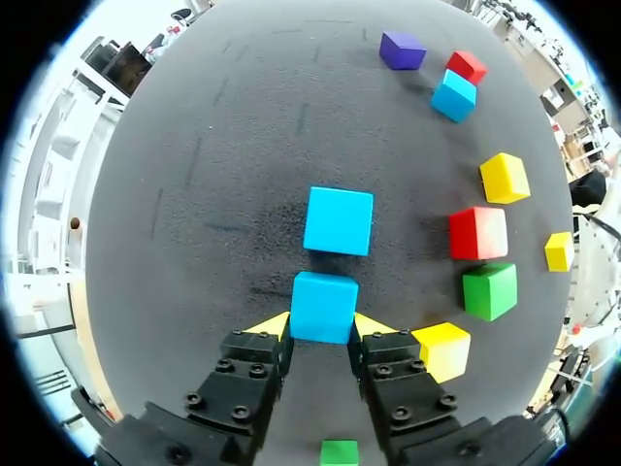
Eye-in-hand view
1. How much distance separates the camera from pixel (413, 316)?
11.9 cm.
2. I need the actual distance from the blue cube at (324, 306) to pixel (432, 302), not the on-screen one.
8.0 cm.
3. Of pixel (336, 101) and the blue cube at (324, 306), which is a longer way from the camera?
Pixel (336, 101).
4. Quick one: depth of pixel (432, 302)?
11.9 cm.
